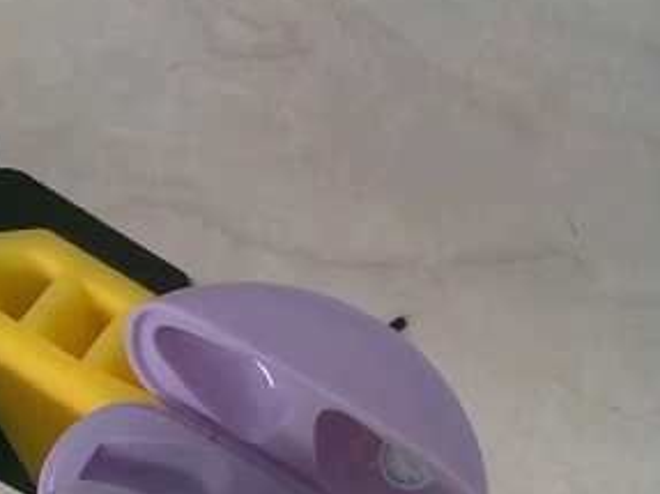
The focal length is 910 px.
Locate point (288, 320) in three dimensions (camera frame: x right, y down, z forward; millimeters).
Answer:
(-5, 8, 102)

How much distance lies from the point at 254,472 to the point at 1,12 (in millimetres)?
591

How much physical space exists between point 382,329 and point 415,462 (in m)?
0.01

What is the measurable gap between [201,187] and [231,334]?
0.41 m

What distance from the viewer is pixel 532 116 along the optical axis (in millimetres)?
467

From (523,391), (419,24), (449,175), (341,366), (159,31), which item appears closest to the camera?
(341,366)

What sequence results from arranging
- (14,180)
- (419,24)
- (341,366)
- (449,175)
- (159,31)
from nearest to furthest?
(341,366), (14,180), (449,175), (419,24), (159,31)

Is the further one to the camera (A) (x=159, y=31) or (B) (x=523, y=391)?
(A) (x=159, y=31)

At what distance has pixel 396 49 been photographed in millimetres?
511

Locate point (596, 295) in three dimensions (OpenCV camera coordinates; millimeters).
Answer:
(119, 22, 415)

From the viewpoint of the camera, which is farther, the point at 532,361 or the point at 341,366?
the point at 532,361

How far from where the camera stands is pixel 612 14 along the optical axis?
1.585 feet

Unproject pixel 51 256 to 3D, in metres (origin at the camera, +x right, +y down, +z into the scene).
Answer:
(-0.040, 0.001, 0.128)

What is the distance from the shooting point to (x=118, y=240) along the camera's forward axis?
0.13m

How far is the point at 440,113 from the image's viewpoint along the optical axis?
0.48 m

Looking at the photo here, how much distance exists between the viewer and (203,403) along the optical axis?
0.353ft

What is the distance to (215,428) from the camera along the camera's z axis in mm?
108

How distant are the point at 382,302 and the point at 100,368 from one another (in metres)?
0.33

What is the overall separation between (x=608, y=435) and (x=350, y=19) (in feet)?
0.91

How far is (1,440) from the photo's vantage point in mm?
142

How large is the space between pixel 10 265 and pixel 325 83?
0.40 meters

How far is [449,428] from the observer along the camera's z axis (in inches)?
3.90

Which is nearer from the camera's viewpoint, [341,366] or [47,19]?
[341,366]
